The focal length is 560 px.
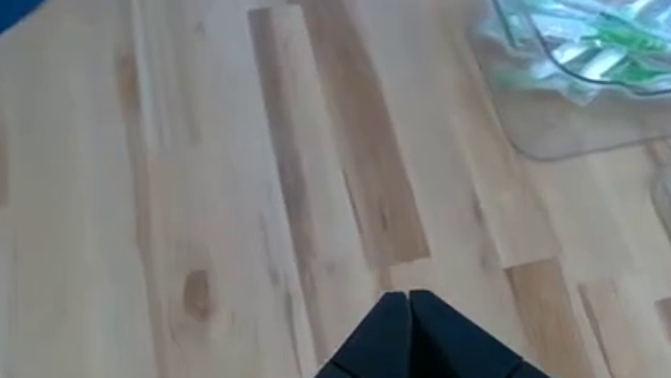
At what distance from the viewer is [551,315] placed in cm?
34.8

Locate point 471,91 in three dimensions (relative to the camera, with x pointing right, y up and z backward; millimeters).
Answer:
(103, 73, -421)

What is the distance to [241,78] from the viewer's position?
425 millimetres

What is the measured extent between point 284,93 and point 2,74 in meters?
0.21

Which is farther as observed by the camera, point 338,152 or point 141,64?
point 141,64

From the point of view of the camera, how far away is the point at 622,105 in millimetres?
415

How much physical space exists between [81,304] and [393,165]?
22.3 cm

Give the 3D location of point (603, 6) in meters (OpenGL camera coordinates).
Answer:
(0.197, 0.135, -0.405)

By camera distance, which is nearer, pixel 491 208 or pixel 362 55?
pixel 491 208

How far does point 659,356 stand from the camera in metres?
0.34

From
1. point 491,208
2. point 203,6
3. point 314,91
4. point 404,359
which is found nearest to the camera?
point 404,359

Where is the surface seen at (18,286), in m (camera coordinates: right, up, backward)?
(-0.200, -0.061, -0.356)

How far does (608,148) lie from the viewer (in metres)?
0.40

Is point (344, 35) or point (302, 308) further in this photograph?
point (344, 35)

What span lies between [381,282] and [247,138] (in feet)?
0.46

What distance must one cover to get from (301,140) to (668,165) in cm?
26.7

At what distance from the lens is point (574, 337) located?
0.34 meters

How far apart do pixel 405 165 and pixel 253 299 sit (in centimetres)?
14.0

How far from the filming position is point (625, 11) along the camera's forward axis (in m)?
0.41

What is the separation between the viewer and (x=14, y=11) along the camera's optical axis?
1.470 ft

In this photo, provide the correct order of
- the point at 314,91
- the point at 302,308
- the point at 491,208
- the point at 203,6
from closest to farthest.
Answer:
the point at 302,308 → the point at 491,208 → the point at 314,91 → the point at 203,6

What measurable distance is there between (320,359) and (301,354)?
0.039ft

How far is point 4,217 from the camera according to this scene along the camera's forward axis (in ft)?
1.24
